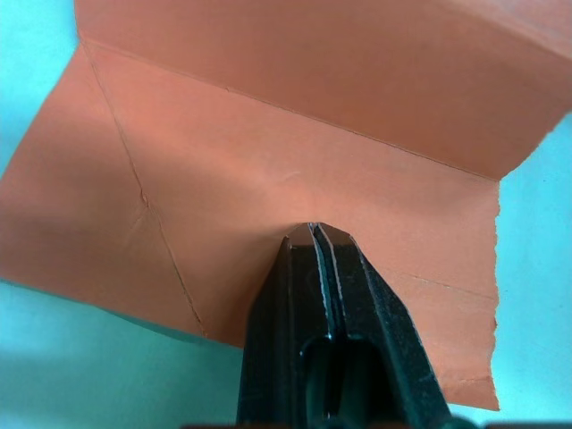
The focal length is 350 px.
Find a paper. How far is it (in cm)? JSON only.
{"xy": [155, 185], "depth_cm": 9.6}
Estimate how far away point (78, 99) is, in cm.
10.0
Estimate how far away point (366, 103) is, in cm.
10.3
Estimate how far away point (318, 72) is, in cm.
9.8
